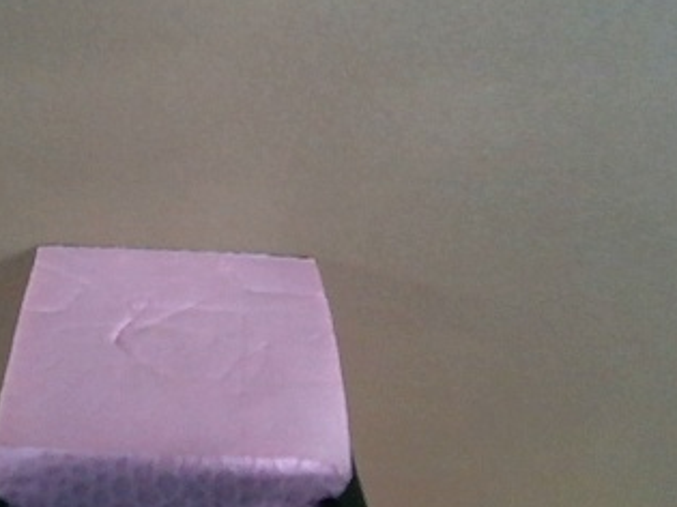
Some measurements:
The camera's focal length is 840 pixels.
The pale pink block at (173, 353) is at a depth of 5.8 in.
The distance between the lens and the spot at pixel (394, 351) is 7.8 in.
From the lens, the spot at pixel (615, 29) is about 6.6 in away.
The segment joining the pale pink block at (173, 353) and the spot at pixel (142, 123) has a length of 1.8 in.
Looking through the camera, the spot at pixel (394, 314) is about 7.6 in away.
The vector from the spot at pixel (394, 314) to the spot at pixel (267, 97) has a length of 2.3 in.
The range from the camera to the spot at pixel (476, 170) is 7.0 in.
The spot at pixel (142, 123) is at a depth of 6.4 in.
